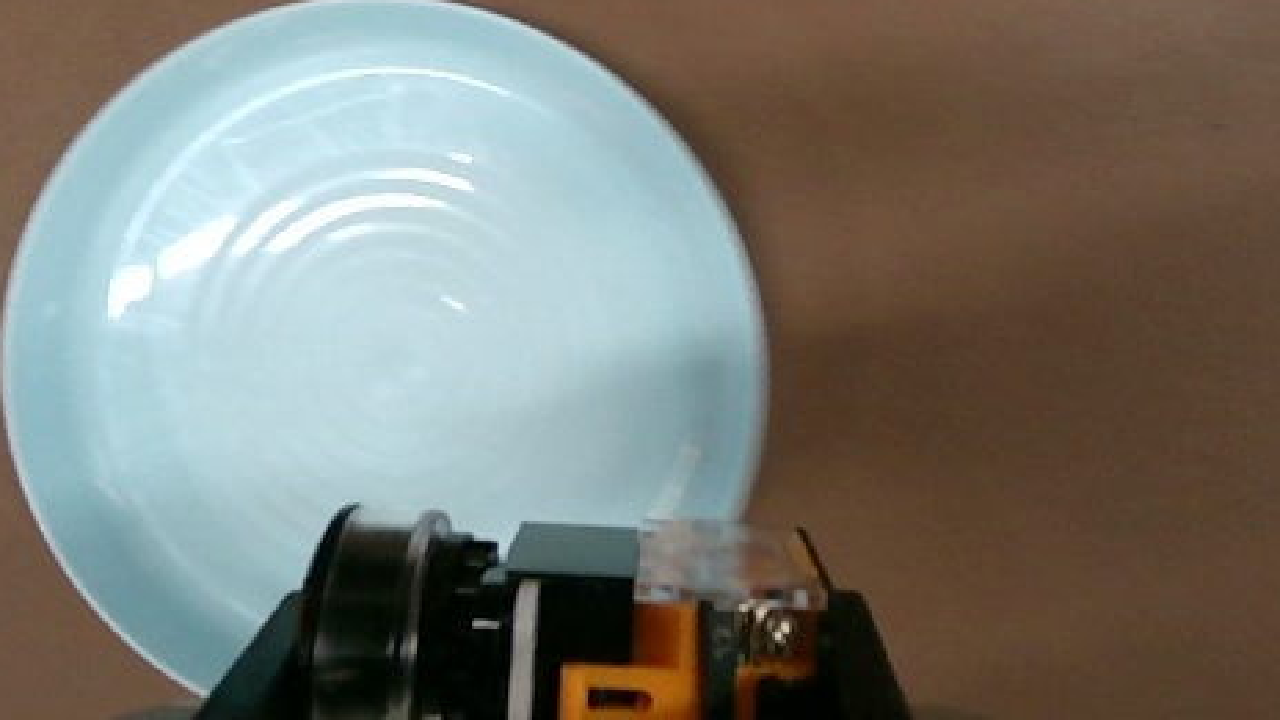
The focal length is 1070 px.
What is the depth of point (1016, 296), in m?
0.281
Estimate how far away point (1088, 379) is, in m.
0.283
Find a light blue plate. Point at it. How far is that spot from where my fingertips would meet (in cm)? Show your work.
Where the fingertips would meet: pixel (570, 672), depth: about 16.4 cm
Light blue plate: pixel (382, 255), depth: about 27.3 cm
Ahead = object depth - fingertip depth = 27.3 - 16.4 = 10.9 cm
Right of the fingertips: about -5.5 cm
Down from the fingertips: about -6.6 cm
Distance = sqrt(ahead^2 + right^2 + down^2) = sqrt(10.9^2 + (-5.5)^2 + (-6.6)^2) = 13.9 cm
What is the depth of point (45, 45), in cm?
27.1
